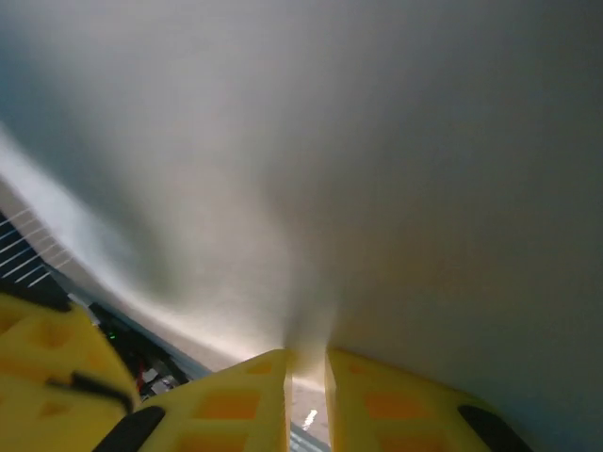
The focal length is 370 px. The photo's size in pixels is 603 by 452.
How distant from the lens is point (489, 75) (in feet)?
0.143

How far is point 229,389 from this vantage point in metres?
0.070

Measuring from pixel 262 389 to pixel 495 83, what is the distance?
2.44 inches

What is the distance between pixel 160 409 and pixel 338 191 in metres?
0.049

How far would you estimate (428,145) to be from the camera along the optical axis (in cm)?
5.3

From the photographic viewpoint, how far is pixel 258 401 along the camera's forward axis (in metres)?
0.066

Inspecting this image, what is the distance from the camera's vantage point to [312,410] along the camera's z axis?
185mm

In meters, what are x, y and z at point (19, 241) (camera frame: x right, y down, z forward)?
(-0.473, 0.020, 0.609)

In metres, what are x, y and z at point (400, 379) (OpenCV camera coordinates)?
(0.020, 0.030, 0.074)

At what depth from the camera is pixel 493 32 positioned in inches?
1.61

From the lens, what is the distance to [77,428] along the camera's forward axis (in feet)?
0.256

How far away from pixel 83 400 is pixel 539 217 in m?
0.099

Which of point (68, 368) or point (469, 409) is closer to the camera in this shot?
point (469, 409)

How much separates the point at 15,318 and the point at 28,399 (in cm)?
2.8

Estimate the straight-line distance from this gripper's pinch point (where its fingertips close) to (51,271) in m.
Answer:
0.658

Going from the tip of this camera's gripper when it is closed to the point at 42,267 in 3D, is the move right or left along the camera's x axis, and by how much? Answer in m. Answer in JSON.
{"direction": "left", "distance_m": 0.457}

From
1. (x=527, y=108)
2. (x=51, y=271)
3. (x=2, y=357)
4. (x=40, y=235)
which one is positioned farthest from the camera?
(x=51, y=271)

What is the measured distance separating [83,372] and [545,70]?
4.21 inches

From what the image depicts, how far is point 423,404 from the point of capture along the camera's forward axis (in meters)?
0.066

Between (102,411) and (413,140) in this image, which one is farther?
(102,411)

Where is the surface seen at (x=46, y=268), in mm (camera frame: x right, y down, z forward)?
(-447, 68, 636)

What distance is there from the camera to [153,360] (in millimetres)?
406

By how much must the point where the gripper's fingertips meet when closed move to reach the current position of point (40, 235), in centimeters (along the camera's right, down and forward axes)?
(-30.3, -2.8, 32.8)

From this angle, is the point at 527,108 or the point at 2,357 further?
the point at 2,357

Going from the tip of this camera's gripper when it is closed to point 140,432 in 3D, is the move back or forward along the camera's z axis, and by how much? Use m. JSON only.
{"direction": "back", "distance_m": 0.037}

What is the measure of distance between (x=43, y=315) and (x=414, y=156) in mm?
104

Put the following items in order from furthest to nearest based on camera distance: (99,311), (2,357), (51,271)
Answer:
(51,271) > (99,311) > (2,357)
